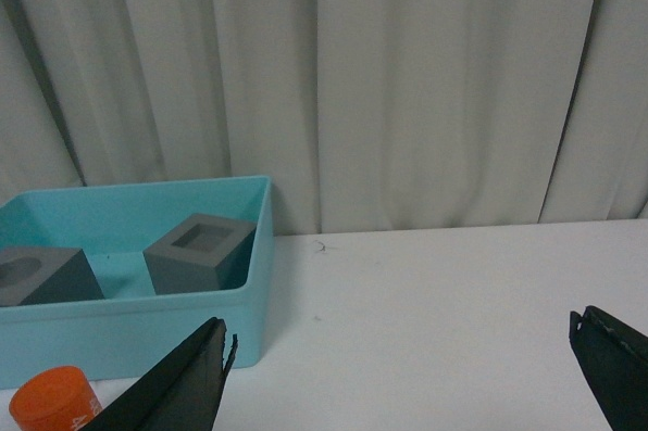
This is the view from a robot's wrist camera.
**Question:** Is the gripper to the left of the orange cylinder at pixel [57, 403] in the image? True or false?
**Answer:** False

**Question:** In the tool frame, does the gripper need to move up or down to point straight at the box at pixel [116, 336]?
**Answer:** In the gripper's own frame, the vertical direction toward the box at pixel [116, 336] is down.

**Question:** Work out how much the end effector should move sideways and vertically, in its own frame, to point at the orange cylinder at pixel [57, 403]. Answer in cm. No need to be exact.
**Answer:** It's 21 centimeters left and 18 centimeters down in the gripper's frame.

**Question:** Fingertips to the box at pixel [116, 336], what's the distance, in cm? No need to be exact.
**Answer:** 35 centimeters in a straight line.

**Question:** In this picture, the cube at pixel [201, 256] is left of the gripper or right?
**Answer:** Should be left.

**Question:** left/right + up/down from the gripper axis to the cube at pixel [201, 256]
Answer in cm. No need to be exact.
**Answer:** Aligning the claw with the cube at pixel [201, 256] in the gripper frame takes 16 centimeters left and 18 centimeters down.

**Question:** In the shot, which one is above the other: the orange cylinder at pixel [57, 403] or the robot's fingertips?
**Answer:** The robot's fingertips appear above the orange cylinder at pixel [57, 403] in the shot.

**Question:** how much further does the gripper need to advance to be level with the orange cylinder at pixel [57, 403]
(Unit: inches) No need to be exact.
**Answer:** 5 inches or so.

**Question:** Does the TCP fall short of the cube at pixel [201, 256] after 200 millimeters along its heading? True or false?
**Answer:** True

